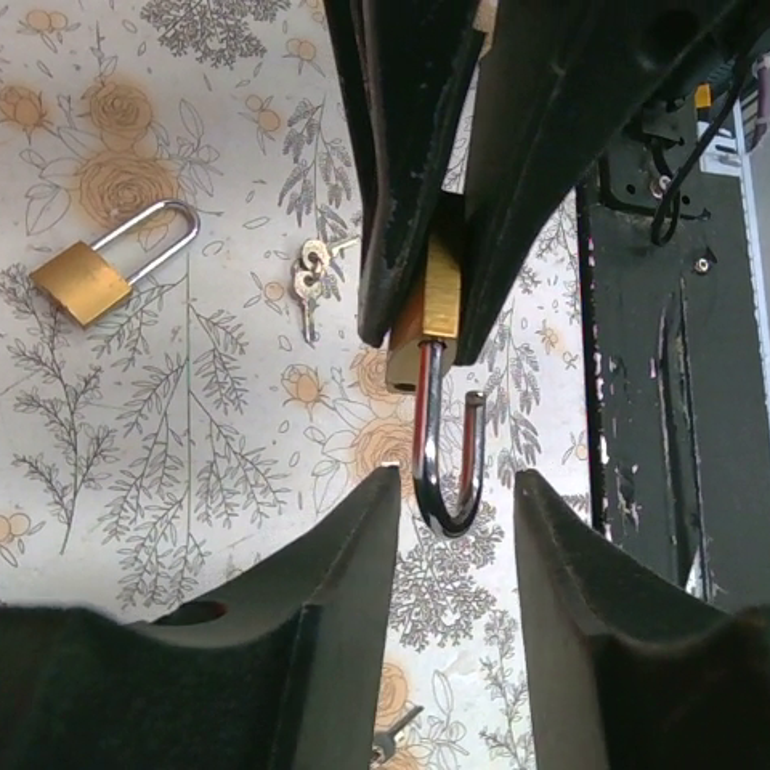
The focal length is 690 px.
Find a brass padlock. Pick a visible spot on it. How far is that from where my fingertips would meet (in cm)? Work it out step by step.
Where the fingertips would meet: at (456, 479), depth: about 14.9 cm
Brass padlock: at (79, 279), depth: about 28.4 cm
Ahead = object depth - fingertip depth = 28.4 - 14.9 = 13.5 cm
Right of the fingertips: about -15.9 cm
Down from the fingertips: about -6.5 cm
Straight-line distance = sqrt(ahead^2 + right^2 + down^2) = sqrt(13.5^2 + (-15.9)^2 + (-6.5)^2) = 21.8 cm
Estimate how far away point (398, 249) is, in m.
0.124
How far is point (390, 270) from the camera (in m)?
0.127
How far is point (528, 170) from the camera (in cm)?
11.1
